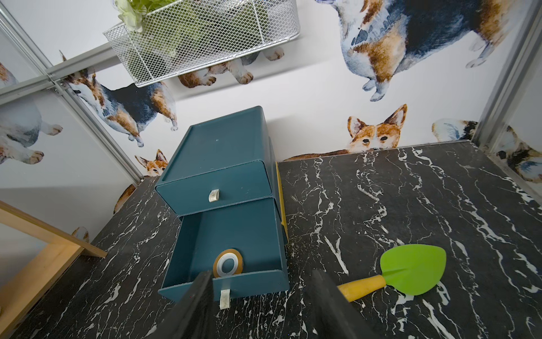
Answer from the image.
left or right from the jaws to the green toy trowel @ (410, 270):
Right
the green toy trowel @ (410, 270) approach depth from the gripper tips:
0.155 metres
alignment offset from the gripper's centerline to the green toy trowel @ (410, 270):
Right by 0.246 metres, down by 0.192 metres
